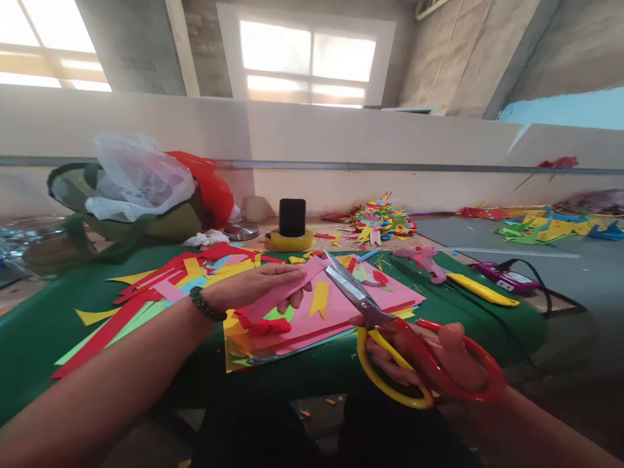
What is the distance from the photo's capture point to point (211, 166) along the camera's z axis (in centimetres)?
45.4

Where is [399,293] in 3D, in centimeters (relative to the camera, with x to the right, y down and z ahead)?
(16.5, 14.9, 38.8)

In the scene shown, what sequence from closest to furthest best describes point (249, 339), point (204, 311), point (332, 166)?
point (204, 311), point (249, 339), point (332, 166)

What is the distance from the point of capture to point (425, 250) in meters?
0.44

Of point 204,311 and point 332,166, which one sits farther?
point 332,166

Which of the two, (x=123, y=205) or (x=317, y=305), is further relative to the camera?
(x=123, y=205)

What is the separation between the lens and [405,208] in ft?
3.06

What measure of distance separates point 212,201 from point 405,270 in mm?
593

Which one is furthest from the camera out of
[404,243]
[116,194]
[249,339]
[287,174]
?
[287,174]

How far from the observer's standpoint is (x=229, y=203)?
2.076ft

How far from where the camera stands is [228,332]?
0.922 ft

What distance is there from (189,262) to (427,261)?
524mm

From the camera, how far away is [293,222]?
568 mm

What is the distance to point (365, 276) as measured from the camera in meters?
0.43

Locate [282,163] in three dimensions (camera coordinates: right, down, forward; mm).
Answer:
(-97, -301, 652)

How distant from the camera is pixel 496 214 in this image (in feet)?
3.14

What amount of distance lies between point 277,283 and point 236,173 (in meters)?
0.61

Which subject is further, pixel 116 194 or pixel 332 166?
pixel 332 166

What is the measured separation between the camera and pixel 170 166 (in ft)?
1.41

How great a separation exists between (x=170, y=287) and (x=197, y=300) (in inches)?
8.18

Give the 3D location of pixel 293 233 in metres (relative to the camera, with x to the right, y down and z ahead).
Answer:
(-0.052, -0.003, 0.567)

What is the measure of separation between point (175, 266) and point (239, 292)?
295mm

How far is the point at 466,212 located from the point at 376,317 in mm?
1032
